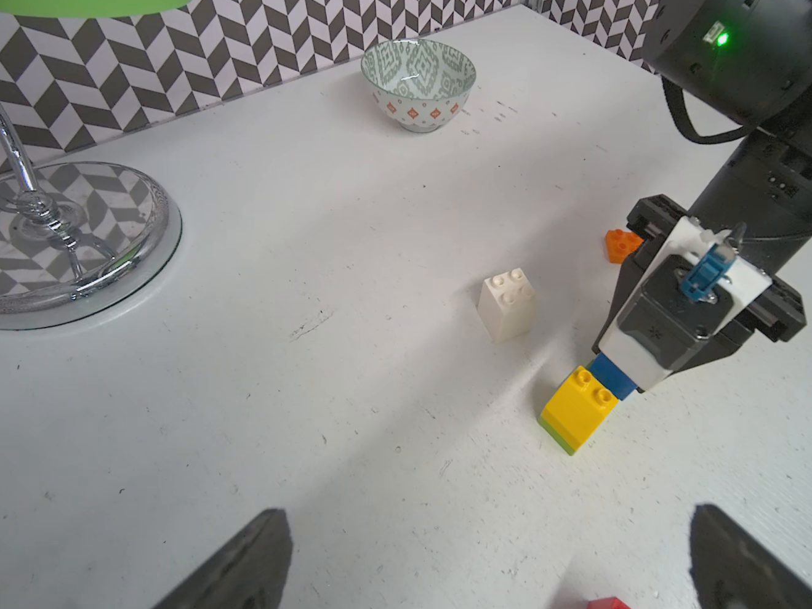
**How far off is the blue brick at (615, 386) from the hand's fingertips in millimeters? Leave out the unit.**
187

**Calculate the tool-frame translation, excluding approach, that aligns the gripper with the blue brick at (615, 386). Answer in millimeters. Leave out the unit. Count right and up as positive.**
(94, -84)

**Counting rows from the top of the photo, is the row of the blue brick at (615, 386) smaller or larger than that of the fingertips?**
smaller

